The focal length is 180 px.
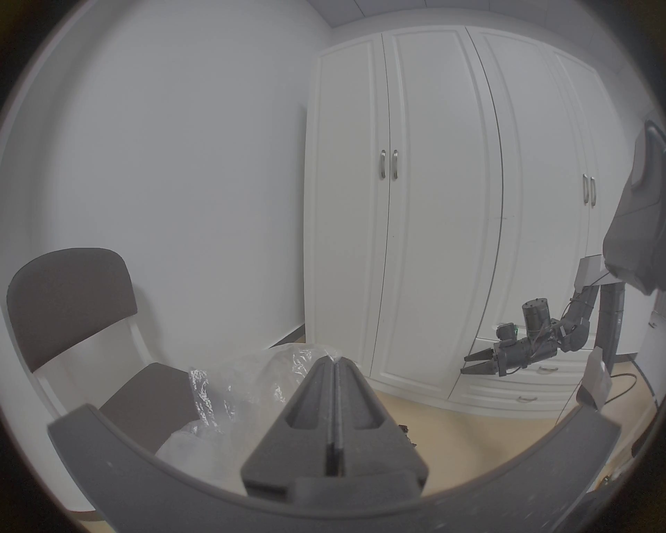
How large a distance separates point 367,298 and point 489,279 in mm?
474

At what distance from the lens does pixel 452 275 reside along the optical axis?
22.06 inches

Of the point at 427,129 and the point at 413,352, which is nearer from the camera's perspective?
the point at 427,129

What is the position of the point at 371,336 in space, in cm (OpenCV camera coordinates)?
(17.6, 31.3, 76.3)

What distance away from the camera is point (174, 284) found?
1.729 ft

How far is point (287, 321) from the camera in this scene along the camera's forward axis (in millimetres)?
1131

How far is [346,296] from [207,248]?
0.623 meters

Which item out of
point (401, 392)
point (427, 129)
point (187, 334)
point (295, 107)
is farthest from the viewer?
point (295, 107)

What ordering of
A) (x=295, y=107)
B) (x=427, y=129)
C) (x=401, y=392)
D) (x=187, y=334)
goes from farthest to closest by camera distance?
1. (x=295, y=107)
2. (x=401, y=392)
3. (x=187, y=334)
4. (x=427, y=129)

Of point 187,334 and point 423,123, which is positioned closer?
point 423,123

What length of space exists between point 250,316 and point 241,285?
185 millimetres

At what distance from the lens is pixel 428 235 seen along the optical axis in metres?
0.580

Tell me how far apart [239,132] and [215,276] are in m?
0.653

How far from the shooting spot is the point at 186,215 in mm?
536

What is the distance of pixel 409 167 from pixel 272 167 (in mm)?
682

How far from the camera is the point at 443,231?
552 millimetres

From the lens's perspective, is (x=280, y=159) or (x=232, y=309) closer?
(x=232, y=309)

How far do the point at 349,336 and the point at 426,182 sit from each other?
734 millimetres

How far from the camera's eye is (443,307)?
592 millimetres

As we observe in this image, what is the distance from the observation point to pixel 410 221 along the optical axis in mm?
601

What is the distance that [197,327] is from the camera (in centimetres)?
61.2

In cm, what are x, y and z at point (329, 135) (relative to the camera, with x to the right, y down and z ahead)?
(-1.2, -58.0, 68.3)

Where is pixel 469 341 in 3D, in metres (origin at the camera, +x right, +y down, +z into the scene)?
(0.527, 0.292, 0.554)
